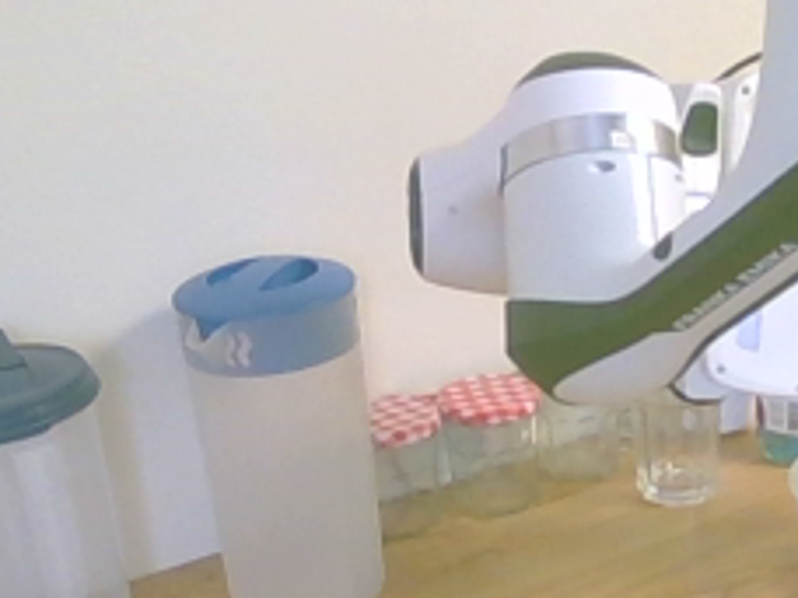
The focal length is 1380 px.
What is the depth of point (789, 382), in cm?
85.5
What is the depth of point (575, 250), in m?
0.671
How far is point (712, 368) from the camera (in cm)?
83.9
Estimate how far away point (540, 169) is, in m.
0.689
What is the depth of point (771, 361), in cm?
84.9
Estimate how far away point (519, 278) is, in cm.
69.5
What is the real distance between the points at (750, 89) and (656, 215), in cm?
17.2
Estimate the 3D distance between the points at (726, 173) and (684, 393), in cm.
13.7
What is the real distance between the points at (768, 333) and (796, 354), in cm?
2.4
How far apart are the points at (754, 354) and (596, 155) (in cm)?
21.7
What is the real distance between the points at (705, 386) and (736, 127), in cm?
15.8
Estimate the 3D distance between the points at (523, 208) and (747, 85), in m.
0.193
